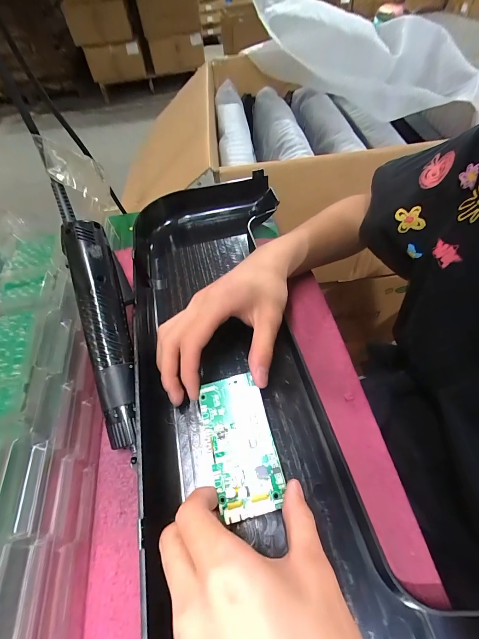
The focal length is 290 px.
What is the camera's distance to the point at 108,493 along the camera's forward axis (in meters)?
0.226

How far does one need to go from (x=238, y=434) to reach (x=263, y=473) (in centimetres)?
3.1

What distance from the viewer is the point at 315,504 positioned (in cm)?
21.0

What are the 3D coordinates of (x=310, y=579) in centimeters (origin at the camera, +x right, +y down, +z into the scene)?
(3.4, 12.4, 14.1)

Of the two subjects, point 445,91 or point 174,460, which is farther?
point 445,91

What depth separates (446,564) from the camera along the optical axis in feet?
0.867

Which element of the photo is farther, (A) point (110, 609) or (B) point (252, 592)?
(A) point (110, 609)

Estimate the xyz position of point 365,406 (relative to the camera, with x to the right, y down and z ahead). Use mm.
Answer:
(107, 74, 251)

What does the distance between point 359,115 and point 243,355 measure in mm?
709

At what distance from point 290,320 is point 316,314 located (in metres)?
0.028

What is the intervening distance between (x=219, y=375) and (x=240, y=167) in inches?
12.95

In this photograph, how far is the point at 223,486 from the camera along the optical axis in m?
0.205

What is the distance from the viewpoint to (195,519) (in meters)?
0.159

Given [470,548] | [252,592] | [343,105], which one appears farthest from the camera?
[343,105]

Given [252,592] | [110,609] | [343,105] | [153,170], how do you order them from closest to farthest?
[252,592] < [110,609] < [343,105] < [153,170]

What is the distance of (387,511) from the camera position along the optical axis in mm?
209

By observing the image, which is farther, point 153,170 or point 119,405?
point 153,170

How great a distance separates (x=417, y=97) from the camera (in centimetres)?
60.4

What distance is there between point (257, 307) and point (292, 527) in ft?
0.493

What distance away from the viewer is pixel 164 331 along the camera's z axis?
0.833ft

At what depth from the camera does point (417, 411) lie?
0.343m

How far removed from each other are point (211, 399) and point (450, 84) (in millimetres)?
761

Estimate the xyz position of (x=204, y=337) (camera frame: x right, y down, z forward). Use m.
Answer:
(-0.028, 0.014, 0.231)
